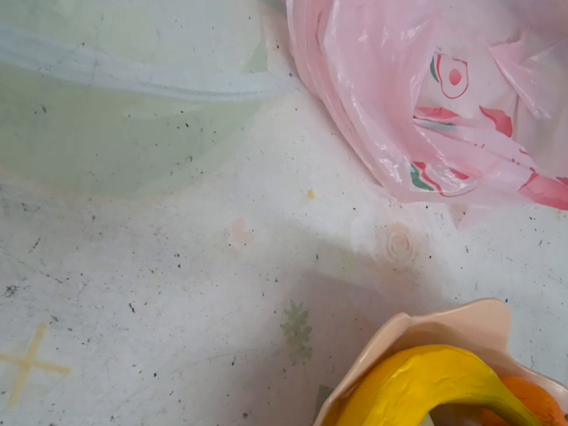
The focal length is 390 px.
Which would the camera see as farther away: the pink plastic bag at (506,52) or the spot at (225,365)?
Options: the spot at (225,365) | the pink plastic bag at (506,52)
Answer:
the pink plastic bag at (506,52)
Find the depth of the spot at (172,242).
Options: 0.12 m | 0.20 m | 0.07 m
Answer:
0.20 m
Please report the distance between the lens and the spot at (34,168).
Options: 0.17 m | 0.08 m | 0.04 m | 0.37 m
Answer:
0.17 m
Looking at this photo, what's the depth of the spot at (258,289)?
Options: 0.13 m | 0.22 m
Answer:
0.22 m
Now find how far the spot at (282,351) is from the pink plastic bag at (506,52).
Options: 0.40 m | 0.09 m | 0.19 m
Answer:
0.40 m
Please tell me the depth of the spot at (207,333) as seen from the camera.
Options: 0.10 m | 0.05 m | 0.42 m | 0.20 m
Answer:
0.20 m
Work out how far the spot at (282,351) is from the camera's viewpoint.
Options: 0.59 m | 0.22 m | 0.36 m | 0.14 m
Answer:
0.22 m
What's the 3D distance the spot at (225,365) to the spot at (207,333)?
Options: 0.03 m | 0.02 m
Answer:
0.02 m
